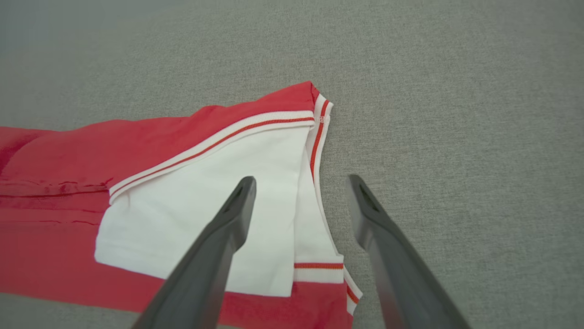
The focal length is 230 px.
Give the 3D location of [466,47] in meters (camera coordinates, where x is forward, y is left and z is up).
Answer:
(0.207, -0.164, 0.110)

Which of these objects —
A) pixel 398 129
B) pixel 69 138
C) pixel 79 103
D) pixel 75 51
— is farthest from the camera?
pixel 75 51

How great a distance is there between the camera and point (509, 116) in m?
0.175

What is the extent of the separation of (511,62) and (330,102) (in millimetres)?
168

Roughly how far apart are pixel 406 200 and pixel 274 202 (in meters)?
0.095

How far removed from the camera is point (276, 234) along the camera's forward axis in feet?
0.508

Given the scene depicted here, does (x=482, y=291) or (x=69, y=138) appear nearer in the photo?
(x=482, y=291)

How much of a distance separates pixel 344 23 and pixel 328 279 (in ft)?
0.808

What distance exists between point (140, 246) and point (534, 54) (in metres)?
0.374

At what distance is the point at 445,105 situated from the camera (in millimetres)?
184

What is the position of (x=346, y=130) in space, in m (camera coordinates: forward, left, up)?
(0.187, -0.045, 0.028)

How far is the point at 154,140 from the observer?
0.651 feet

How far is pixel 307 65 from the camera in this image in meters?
0.221

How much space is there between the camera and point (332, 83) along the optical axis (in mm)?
207

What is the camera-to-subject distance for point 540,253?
14.0 centimetres

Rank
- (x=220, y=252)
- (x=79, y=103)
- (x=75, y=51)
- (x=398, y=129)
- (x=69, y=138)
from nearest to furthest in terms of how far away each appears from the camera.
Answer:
1. (x=220, y=252)
2. (x=398, y=129)
3. (x=69, y=138)
4. (x=79, y=103)
5. (x=75, y=51)

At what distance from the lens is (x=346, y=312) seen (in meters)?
0.137

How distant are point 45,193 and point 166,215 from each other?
144 millimetres

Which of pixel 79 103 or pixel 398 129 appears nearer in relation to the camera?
pixel 398 129

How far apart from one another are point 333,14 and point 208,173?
0.220 metres

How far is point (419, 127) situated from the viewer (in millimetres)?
180

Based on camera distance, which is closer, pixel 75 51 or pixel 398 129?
pixel 398 129

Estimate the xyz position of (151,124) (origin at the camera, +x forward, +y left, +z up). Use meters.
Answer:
(0.211, 0.133, 0.037)
